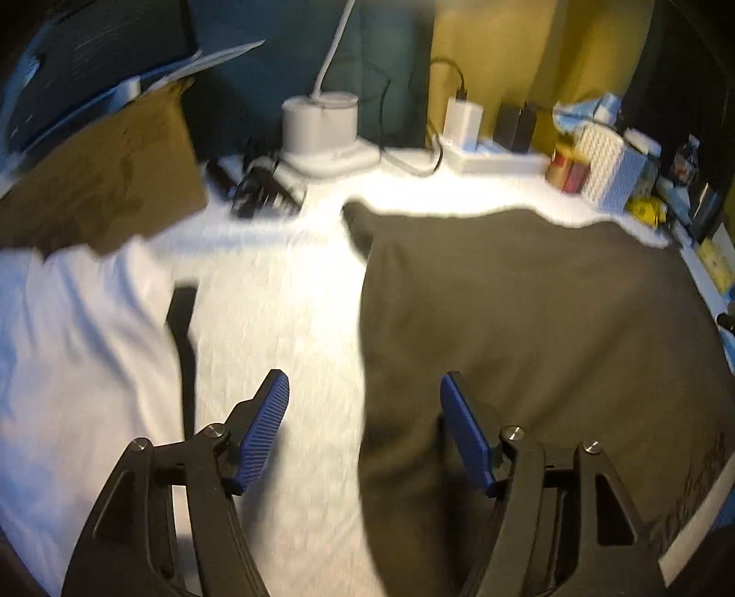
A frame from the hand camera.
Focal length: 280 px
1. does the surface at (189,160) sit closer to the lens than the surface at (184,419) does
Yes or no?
no
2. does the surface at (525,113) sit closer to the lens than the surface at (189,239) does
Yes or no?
no
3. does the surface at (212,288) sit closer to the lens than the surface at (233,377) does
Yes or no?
no
